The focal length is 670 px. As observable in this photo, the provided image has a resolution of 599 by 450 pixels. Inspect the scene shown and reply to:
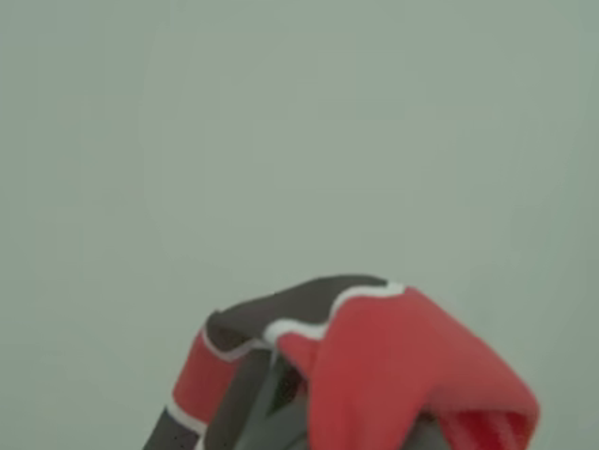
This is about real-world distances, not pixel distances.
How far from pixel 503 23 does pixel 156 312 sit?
0.27m

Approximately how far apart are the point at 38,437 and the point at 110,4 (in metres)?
0.28

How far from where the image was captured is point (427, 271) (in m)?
0.45

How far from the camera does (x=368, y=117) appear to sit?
390 mm

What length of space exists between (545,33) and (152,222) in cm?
25.3

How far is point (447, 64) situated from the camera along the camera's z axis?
1.264 ft

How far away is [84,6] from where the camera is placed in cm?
33.0

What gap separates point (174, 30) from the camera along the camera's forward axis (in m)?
0.34

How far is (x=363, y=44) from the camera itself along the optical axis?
370 millimetres

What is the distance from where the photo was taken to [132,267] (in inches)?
15.77

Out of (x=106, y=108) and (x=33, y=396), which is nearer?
(x=106, y=108)

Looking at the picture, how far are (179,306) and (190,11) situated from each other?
177mm

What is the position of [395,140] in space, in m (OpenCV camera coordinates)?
(0.058, -0.050, 0.400)

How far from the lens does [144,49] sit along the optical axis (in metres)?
0.35

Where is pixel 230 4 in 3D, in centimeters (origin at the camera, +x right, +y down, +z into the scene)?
(-3.4, -11.1, 34.5)

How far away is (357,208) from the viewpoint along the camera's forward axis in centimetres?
41.5

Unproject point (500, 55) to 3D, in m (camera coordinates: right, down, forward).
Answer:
(0.117, -0.098, 0.391)

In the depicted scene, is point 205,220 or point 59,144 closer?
point 59,144

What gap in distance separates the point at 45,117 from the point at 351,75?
16.3 centimetres

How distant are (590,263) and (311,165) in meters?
0.23
